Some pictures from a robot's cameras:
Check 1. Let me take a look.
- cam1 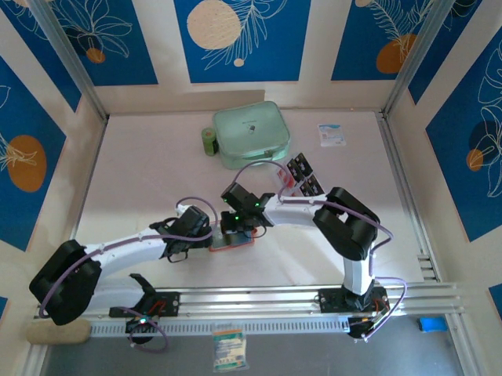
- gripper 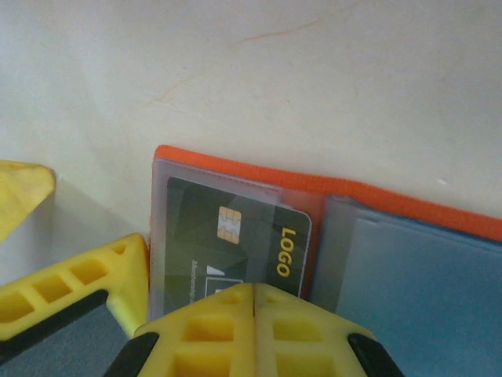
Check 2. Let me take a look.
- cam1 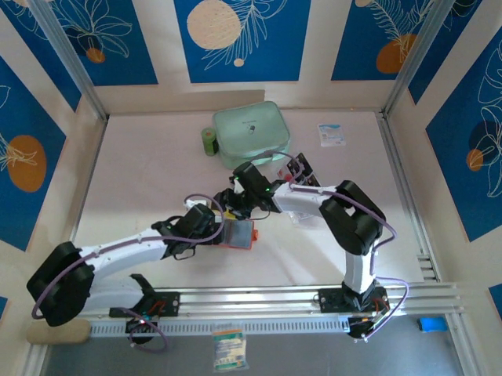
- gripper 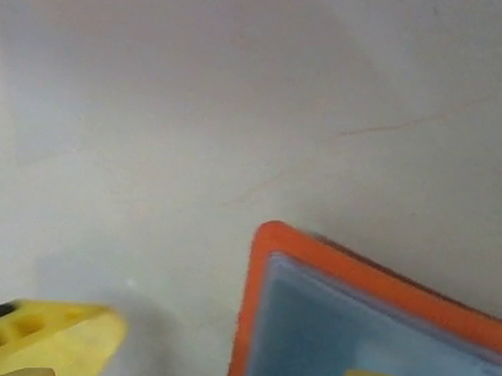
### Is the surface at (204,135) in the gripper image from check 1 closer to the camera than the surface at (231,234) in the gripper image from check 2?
Yes.

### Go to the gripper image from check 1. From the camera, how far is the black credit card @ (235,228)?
~102 millimeters.

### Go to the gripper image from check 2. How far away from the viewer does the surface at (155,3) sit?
~166 millimeters.

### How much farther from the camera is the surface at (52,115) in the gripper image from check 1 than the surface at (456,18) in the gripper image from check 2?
50 millimeters.

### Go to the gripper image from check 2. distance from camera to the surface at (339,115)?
~131 millimeters.

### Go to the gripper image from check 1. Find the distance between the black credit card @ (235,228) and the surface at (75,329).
~54 millimeters.

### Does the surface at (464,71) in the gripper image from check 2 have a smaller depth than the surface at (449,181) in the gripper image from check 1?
No.

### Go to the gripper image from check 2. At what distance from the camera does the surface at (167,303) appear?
~208 millimeters.

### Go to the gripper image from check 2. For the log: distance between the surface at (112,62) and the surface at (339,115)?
~96 millimeters.

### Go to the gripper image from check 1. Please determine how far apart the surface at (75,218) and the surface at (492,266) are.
~176 millimeters.

